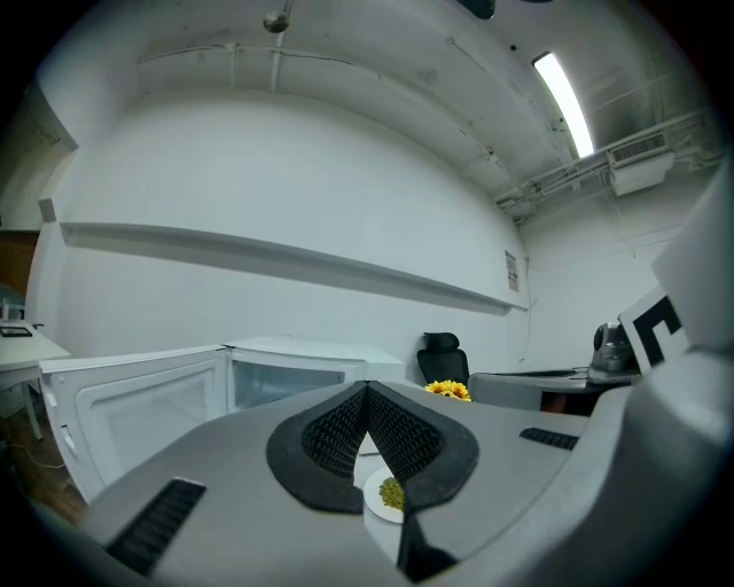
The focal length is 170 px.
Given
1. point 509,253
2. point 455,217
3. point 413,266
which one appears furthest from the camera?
point 509,253

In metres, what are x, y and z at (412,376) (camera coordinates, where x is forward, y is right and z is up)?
(1.283, 0.361, -0.648)

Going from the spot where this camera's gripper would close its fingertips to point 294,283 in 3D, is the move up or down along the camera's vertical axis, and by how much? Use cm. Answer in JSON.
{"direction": "up", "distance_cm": 12.8}

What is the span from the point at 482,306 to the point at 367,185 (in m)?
1.732

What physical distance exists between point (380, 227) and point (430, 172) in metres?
1.039

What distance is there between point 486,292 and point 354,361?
5.804 feet

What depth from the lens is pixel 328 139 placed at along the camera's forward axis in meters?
1.078

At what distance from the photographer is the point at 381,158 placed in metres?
1.258

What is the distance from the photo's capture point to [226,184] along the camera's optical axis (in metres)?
0.764

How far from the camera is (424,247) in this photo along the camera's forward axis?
4.255 ft

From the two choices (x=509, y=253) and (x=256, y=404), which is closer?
(x=256, y=404)

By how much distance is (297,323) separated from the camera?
100.5 cm

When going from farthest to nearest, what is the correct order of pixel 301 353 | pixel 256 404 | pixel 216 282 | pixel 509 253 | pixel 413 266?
pixel 509 253
pixel 413 266
pixel 216 282
pixel 256 404
pixel 301 353

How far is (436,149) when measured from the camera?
1563mm

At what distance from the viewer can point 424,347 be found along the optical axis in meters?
1.361

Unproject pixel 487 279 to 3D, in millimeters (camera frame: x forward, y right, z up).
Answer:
(1641, 1305, 179)

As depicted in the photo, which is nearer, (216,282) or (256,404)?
(256,404)

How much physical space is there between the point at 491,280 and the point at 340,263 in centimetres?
165.5

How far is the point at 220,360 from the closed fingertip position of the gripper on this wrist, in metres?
0.392

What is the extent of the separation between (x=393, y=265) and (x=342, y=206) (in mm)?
520

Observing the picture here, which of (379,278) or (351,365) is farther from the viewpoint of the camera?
(379,278)

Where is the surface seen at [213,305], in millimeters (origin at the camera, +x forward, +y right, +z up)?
(815, -892, -57)

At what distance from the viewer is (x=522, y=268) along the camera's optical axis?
7.109 ft

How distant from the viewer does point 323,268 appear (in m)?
1.112

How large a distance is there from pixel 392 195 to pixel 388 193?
1.66 inches

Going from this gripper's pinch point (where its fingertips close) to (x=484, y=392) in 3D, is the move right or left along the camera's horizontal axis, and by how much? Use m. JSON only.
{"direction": "right", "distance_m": 0.097}

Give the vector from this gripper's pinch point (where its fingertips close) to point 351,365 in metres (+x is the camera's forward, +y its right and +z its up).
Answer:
(0.288, -0.045, -0.114)
